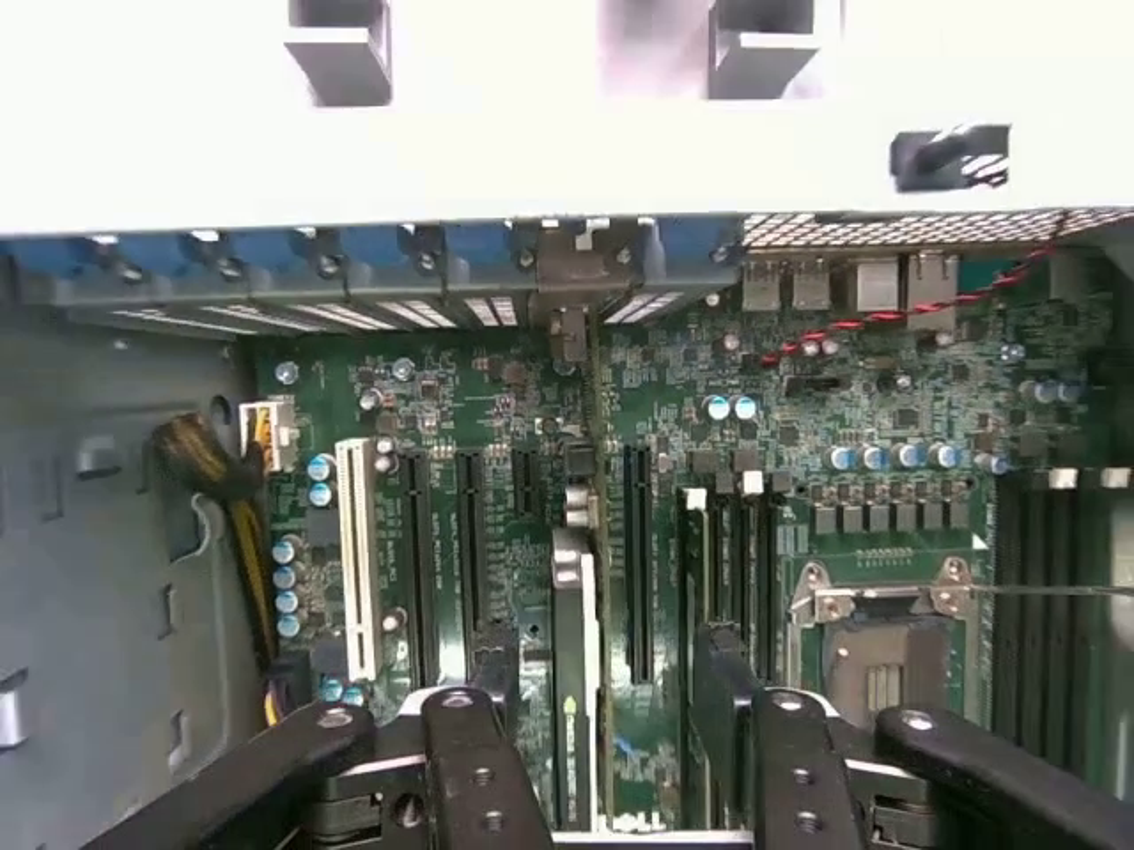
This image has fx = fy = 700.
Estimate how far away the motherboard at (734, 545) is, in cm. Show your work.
Real size: about 27.3 cm
Edge pixels: (276, 587), (997, 521)
Size in pixels = sqrt((997 - 276)^2 + (587 - 521)^2) = 724 px
Distance from the camera = focal length * real size / size in pixels = 700 * 27.3 / 724 = 26.4 cm
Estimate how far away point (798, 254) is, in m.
0.228
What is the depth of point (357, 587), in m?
0.247
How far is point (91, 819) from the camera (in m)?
0.162
